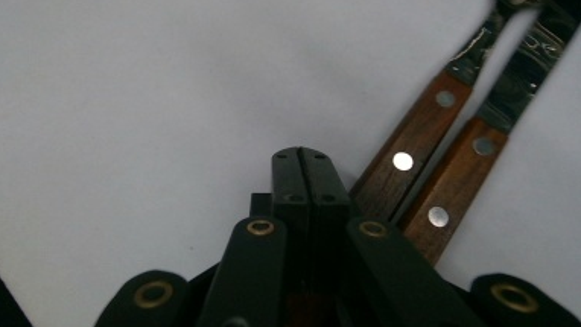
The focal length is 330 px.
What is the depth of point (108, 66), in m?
0.13
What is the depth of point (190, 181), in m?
0.11
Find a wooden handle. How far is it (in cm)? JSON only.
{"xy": [429, 222], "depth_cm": 10.0}
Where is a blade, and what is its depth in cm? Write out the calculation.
Position in the image: (539, 53)
Edge pixels: (524, 40), (557, 61)
Apparent span = √((557 − 524)² + (61 − 40)²) = 39 px
Physical span ≈ 1.3 cm
Depth = focal length × physical span ÷ apparent span = 330 × 1.3 ÷ 39 = 11.0 cm
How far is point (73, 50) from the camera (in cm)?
13.1
